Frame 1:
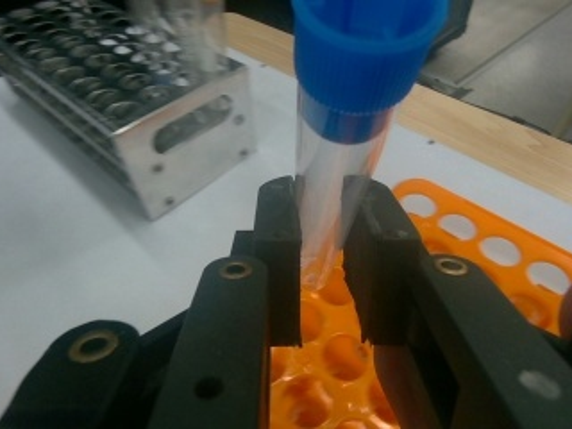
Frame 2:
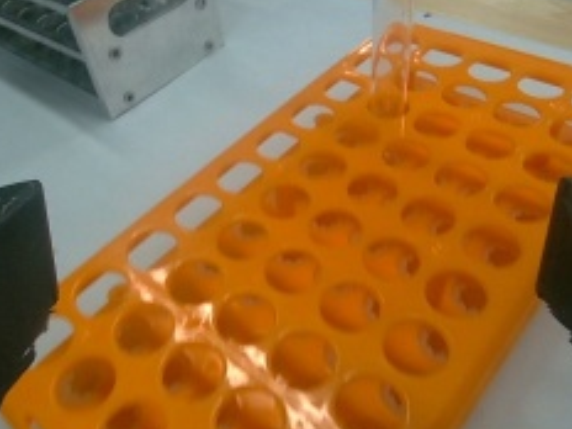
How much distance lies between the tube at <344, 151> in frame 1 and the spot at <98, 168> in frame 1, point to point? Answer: 29.4 cm.
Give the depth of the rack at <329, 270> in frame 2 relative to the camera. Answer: 17.3 cm.
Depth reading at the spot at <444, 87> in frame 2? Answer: 23.2 cm.
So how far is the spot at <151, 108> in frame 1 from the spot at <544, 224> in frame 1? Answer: 26.1 cm.
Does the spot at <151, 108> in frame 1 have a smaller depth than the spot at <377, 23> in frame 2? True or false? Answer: False.
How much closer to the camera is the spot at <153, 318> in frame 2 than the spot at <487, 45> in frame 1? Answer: 172.2 cm.
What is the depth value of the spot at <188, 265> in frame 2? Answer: 18.0 cm.
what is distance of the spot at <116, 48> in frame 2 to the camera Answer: 30.3 cm.
